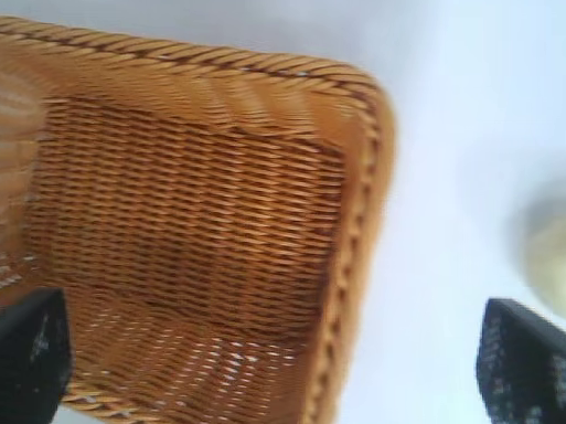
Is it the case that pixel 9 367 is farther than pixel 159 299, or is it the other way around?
pixel 159 299

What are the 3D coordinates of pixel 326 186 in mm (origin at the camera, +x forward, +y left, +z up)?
(326, -25, 15)

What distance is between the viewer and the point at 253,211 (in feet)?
1.110

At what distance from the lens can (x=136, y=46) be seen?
0.273 m

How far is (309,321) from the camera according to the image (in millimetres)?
329

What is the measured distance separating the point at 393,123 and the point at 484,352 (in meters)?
0.132

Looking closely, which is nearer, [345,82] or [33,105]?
[345,82]

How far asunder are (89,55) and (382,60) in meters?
0.161

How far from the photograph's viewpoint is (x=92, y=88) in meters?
0.349

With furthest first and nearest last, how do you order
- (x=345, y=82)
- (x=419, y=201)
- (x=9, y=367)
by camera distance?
(x=419, y=201)
(x=345, y=82)
(x=9, y=367)

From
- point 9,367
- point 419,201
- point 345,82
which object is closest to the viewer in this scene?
point 9,367

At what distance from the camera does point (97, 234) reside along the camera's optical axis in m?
0.372

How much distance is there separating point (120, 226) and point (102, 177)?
3.5 centimetres

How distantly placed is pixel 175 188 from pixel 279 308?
0.099 meters

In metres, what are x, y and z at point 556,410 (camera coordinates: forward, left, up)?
(0.095, -0.045, -0.032)

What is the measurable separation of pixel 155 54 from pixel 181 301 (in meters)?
0.158

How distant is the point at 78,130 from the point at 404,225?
8.68 inches

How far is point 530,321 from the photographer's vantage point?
0.351ft

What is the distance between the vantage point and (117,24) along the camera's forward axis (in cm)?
36.9

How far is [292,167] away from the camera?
12.97 inches

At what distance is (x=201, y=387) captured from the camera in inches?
11.98

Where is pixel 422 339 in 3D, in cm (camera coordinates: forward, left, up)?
(32.9, -8.0, -7.3)
